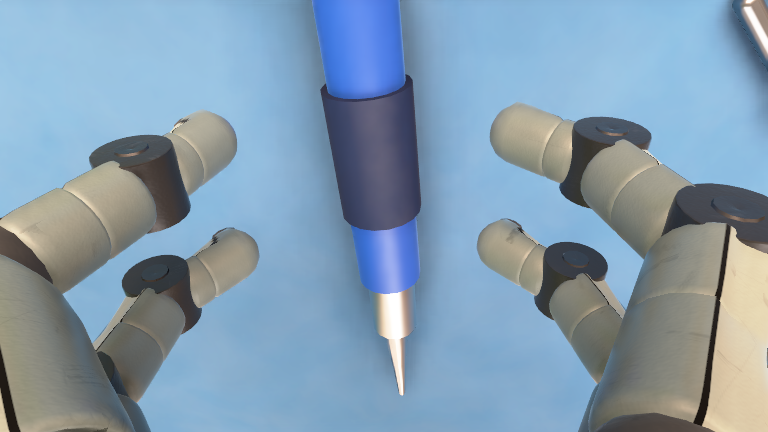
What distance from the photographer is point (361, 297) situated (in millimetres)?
244

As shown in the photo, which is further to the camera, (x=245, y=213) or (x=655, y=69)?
(x=245, y=213)

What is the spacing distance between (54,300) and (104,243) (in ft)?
0.07

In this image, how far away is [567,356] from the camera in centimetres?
27.6

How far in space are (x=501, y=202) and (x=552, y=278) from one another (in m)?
0.10

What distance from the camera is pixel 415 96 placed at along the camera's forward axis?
0.18m

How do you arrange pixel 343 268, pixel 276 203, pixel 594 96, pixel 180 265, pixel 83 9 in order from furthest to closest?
pixel 343 268 → pixel 276 203 → pixel 594 96 → pixel 83 9 → pixel 180 265

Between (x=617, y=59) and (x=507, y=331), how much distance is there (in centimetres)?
15.2

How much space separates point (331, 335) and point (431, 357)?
2.39 inches

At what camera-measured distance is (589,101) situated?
0.617 ft

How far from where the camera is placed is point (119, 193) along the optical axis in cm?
8.8

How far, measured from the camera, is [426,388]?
289 millimetres

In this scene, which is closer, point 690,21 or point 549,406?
point 690,21

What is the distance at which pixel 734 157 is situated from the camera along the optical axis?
204mm

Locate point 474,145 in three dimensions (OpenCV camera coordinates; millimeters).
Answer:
(38, -30, 197)

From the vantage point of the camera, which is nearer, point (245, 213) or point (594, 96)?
point (594, 96)

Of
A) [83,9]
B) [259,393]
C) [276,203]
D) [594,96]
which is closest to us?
[83,9]

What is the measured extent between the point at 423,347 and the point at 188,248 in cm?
13.8

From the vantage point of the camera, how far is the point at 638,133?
0.10 metres

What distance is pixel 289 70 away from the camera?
178 mm

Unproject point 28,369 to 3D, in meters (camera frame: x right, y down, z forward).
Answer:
(-0.038, 0.016, 0.050)

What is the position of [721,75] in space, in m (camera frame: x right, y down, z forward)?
(0.133, -0.056, 0.184)

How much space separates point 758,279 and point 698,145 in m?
0.17
